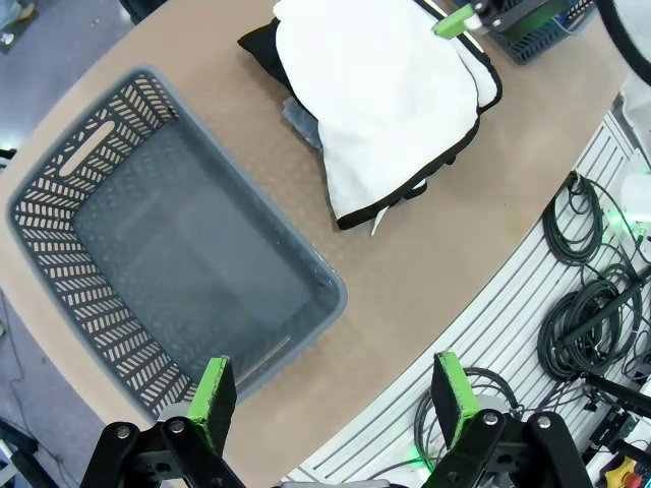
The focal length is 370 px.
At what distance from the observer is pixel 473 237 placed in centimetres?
44.5

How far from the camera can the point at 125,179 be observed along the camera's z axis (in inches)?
15.98

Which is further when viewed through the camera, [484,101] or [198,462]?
[484,101]

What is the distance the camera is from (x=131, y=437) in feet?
0.274

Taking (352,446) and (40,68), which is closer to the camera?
(352,446)

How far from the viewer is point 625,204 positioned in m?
0.611

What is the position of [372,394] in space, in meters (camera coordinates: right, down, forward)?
(0.062, 0.186, 0.430)

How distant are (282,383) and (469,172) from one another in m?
0.356

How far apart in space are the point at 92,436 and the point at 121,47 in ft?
5.070

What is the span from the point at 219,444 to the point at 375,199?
0.316 metres

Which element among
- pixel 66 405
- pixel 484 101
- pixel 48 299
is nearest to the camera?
pixel 484 101

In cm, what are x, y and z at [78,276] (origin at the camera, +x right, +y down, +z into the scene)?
(-27.2, 3.4, 34.6)

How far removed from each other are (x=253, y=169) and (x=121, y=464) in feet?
1.254

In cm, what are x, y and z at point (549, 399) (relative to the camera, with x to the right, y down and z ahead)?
(45.5, 30.8, 59.3)

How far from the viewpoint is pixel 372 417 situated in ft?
1.870

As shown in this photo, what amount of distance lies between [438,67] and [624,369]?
0.794 m

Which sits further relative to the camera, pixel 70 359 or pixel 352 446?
pixel 352 446

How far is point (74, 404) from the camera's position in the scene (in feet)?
3.973

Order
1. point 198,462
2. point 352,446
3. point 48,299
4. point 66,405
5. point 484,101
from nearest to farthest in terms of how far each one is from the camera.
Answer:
1. point 198,462
2. point 484,101
3. point 48,299
4. point 352,446
5. point 66,405

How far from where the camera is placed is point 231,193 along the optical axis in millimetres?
418

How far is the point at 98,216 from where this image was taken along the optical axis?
15.86 inches

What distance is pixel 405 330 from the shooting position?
1.428 ft

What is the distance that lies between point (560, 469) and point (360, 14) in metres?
0.404
